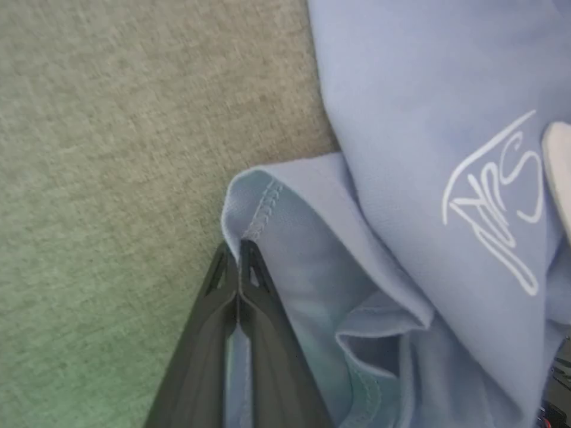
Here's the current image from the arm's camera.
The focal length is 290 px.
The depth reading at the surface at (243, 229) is 9.7 centimetres.
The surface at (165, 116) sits 9.2 centimetres from the camera.
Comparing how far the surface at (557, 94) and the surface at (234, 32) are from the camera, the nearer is the surface at (234, 32).
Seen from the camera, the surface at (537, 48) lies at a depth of 14.1 centimetres.
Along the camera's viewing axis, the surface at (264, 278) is 8.5 centimetres out.
